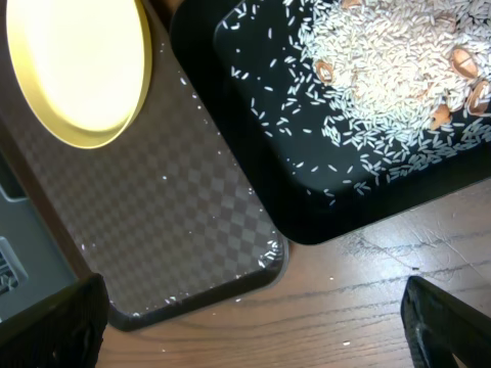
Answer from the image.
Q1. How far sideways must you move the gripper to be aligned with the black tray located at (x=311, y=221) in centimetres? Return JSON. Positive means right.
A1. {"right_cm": 4.5}

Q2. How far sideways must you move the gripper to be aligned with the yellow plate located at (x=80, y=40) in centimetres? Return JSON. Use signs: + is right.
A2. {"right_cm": -16.5}

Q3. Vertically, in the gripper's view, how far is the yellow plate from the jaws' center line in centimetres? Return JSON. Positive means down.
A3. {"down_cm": -6.4}

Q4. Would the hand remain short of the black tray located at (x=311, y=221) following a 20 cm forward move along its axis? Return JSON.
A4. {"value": false}

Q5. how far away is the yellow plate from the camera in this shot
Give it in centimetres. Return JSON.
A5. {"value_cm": 31.5}

